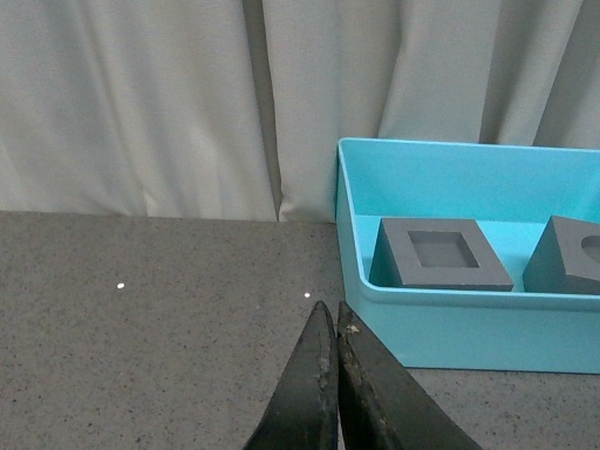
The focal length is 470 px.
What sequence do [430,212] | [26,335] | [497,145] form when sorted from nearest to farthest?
[26,335] < [497,145] < [430,212]

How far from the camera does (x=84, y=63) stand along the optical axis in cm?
45.8

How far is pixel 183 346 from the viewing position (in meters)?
0.402

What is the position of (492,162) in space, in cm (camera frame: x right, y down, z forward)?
(21.7, -7.1, 53.8)

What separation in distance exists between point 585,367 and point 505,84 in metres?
0.289

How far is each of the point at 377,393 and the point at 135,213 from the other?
53.0 centimetres

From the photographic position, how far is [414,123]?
511 mm

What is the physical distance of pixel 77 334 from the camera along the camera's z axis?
1.324ft

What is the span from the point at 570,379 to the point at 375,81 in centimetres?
33.0

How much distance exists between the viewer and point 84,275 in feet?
1.530

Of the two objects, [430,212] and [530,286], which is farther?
[430,212]

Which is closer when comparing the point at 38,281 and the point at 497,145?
the point at 38,281

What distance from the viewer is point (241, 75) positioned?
1.491ft

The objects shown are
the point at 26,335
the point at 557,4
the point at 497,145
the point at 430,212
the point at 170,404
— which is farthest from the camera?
the point at 430,212

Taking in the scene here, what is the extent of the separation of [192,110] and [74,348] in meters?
0.261

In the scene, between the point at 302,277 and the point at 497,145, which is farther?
the point at 497,145

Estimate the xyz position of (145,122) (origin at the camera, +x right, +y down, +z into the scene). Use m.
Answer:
(-0.164, -0.109, 0.490)

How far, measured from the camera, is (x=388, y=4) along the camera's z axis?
17.59 inches

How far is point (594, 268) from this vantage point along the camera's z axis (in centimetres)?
39.2

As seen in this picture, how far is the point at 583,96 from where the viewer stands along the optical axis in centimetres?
51.5

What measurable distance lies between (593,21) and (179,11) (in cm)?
40.2

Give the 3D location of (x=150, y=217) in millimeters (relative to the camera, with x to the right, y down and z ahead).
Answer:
(-180, -9, 556)

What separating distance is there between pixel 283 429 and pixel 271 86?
0.443 meters
